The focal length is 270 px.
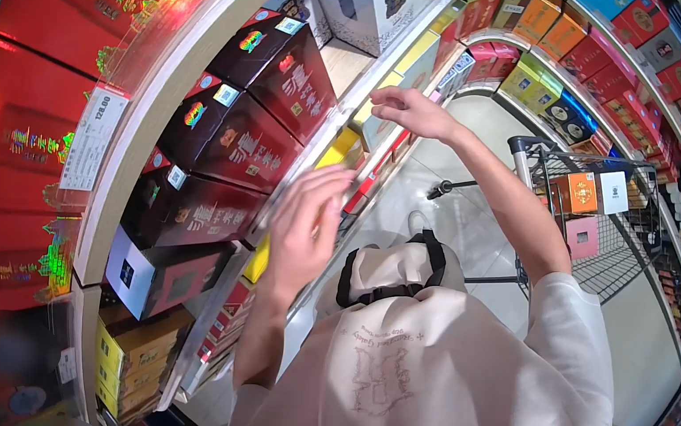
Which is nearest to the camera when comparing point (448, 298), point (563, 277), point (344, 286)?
point (563, 277)

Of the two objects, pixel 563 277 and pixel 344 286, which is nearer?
pixel 563 277

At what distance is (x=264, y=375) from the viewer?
36.1 cm

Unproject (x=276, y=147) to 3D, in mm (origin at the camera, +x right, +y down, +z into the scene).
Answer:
(-130, -133, 533)

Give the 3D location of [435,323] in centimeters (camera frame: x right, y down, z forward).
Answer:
(12.4, 14.6, 32.2)

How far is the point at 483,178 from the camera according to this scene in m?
0.333

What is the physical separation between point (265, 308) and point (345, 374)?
0.440 ft

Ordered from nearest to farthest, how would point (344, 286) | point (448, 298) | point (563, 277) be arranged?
point (563, 277)
point (448, 298)
point (344, 286)

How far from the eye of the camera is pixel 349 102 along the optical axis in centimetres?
56.9

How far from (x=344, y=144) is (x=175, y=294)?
0.496 meters

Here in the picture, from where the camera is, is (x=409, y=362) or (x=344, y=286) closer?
(x=409, y=362)

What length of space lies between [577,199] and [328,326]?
2.631 feet

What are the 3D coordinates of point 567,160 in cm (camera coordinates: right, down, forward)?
(122.7, -29.6, 107.7)

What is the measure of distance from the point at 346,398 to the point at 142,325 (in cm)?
51.9

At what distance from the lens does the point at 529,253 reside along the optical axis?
296 millimetres

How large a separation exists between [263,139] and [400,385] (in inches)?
18.52

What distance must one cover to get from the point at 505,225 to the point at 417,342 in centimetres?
20.2

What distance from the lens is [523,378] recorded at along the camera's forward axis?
0.173 meters

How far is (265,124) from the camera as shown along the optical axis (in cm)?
50.7

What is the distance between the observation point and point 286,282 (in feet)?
1.012

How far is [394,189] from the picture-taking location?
1.397 m

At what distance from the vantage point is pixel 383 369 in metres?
0.268

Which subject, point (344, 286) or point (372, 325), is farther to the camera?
point (344, 286)
